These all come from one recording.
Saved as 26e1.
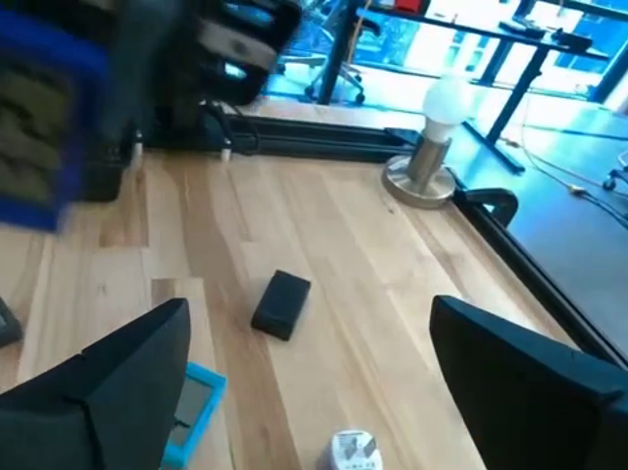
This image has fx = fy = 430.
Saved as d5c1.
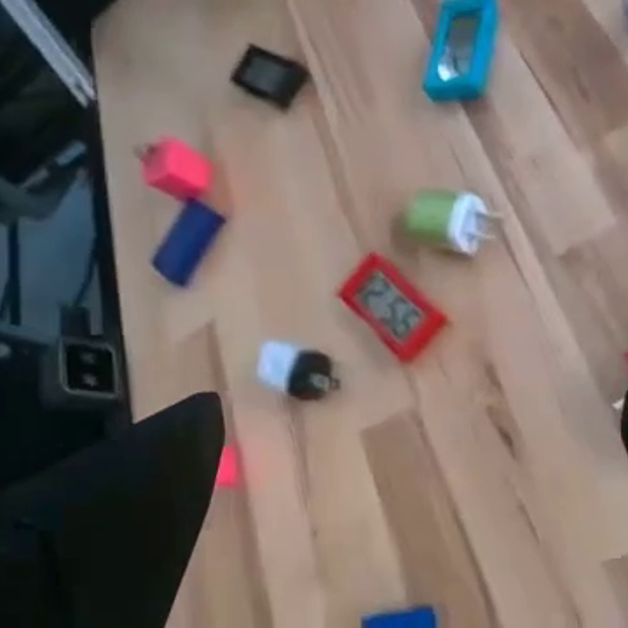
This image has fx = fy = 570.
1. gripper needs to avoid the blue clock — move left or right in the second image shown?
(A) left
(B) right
(A) left
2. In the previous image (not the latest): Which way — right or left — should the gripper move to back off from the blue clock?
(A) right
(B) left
(A) right
